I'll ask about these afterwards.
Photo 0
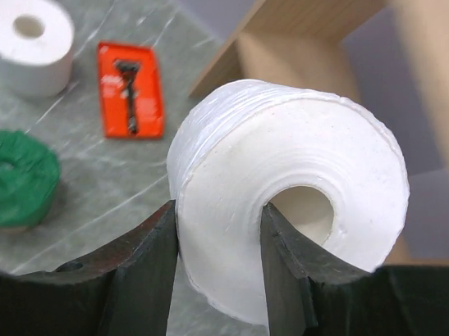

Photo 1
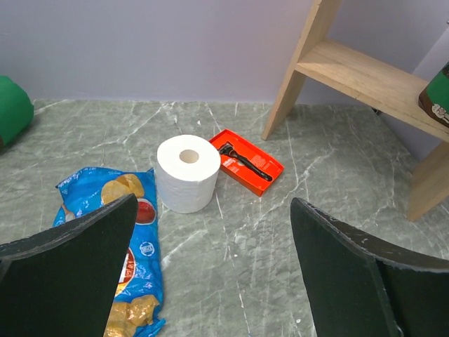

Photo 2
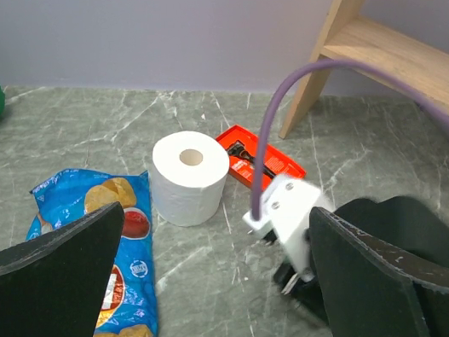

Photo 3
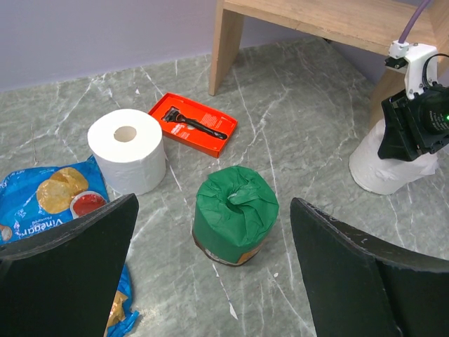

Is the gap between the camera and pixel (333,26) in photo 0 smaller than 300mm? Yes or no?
no
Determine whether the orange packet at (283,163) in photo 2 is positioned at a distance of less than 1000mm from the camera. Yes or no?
yes
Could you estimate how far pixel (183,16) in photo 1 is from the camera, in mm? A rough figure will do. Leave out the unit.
596
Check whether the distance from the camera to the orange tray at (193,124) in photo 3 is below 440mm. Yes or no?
no
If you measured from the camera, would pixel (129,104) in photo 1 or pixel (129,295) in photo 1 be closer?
pixel (129,295) in photo 1
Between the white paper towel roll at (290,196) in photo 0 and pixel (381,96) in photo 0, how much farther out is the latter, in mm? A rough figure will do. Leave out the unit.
452
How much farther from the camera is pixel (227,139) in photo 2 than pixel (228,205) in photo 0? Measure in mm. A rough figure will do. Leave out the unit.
515
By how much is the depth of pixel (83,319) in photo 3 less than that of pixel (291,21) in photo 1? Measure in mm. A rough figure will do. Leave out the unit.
565
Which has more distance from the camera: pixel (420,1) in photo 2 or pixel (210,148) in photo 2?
pixel (420,1) in photo 2
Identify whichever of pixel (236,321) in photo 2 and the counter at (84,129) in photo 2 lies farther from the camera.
counter at (84,129) in photo 2
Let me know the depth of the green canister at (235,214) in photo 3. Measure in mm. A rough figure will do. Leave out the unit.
356
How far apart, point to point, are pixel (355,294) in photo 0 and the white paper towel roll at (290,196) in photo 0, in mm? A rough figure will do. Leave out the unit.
116
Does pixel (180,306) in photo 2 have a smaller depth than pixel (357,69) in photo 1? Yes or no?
yes
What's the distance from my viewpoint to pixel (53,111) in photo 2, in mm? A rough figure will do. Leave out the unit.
642
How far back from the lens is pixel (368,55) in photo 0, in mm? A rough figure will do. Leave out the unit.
560
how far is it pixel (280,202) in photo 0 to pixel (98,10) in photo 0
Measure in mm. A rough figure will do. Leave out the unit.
592
